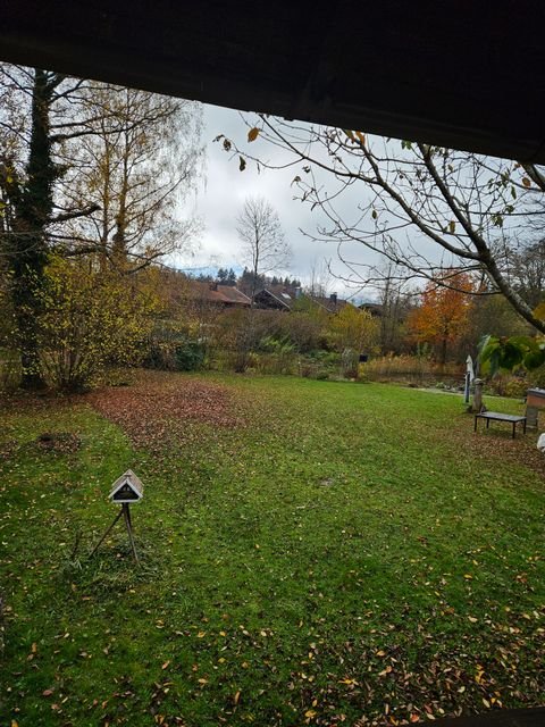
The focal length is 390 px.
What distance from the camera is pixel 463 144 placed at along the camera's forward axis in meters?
0.95

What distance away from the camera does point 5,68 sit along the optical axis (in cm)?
485

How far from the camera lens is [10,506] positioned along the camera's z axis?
3.96 m

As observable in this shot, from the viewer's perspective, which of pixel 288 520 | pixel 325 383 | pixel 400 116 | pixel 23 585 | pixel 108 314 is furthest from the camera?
pixel 325 383

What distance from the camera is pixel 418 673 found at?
2.32 metres

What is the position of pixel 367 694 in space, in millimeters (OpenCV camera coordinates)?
(536, 1872, 2182)

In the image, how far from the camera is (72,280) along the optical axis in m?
7.93

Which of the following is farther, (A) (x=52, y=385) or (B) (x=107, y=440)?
(A) (x=52, y=385)

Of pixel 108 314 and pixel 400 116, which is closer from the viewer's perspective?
pixel 400 116

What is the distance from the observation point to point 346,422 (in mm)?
8547

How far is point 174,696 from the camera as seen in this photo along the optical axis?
6.87ft

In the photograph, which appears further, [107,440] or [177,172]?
[177,172]

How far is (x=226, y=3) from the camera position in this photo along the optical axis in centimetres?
69

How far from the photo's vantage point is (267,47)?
74cm

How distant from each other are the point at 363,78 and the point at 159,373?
13099mm

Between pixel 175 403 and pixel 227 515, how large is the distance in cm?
525

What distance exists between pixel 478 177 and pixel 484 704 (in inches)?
113

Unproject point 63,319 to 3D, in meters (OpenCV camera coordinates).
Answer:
(-4.33, -0.90, 7.98)

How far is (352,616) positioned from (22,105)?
8614 mm

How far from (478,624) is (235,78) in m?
3.50

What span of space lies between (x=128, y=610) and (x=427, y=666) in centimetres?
198

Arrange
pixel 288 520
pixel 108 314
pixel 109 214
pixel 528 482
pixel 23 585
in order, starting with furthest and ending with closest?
pixel 109 214 > pixel 108 314 > pixel 528 482 > pixel 288 520 > pixel 23 585

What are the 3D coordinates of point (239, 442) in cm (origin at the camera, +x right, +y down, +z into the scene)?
(-57, 135, 659)
